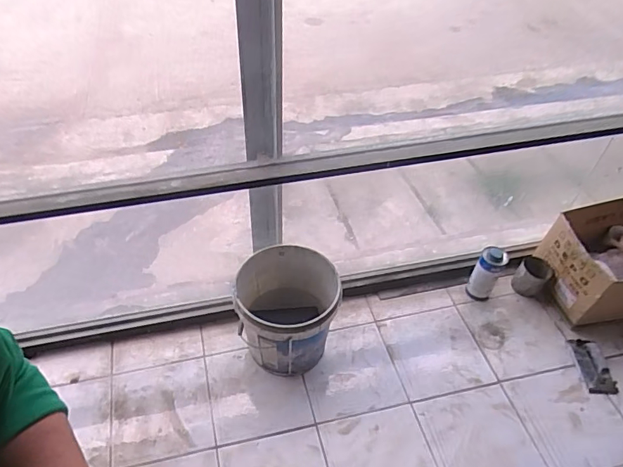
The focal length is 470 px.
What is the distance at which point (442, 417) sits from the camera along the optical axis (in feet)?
4.664

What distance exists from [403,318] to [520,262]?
0.483m

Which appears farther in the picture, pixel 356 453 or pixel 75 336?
pixel 75 336

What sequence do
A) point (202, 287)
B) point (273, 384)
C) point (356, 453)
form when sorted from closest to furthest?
1. point (356, 453)
2. point (273, 384)
3. point (202, 287)

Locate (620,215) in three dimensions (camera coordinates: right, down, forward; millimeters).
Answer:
(1102, -61, 1772)

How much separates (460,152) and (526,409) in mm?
814

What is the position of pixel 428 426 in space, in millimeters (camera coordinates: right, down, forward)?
(344, 579, 1398)

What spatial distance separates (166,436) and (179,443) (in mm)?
47

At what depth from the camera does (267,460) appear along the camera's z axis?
1300mm

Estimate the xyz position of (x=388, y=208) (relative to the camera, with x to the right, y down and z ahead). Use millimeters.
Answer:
(454, -148, 2874)

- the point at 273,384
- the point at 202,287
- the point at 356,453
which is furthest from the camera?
the point at 202,287

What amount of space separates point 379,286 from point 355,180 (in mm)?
1272

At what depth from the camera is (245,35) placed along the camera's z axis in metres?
1.084

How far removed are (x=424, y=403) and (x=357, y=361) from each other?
241 millimetres

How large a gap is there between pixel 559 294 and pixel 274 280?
0.972 meters

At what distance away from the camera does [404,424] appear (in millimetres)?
1398

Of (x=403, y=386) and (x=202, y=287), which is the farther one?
(x=202, y=287)

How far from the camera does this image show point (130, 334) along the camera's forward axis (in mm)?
1550

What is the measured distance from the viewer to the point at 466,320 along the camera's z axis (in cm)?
166.4

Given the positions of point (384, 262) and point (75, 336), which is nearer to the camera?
point (75, 336)

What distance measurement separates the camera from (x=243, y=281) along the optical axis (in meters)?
1.510

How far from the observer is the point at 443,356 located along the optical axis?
158.3 centimetres

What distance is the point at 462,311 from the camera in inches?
66.61
